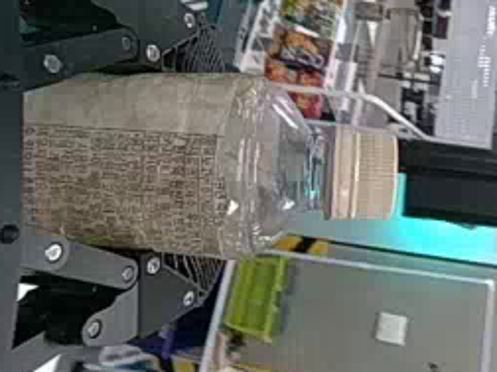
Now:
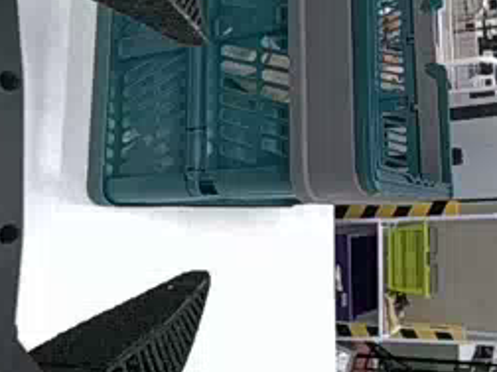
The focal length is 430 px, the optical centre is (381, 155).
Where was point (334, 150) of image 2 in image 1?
out of view
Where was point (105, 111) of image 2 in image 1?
out of view
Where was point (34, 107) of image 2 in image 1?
out of view
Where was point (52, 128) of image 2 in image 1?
out of view
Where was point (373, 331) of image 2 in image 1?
out of view
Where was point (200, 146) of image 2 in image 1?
out of view
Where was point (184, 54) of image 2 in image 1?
out of view
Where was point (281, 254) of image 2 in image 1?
out of view
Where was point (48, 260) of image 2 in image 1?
out of view
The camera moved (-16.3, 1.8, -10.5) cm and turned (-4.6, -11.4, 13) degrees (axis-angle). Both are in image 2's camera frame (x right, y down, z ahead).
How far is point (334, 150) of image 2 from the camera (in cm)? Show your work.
Same point in image 1: out of view, so can't triangulate
Depth by eye ≈ 27.9 cm
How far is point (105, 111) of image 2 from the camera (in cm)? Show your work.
Same point in image 1: out of view, so can't triangulate
Depth by eye ≈ 34.3 cm
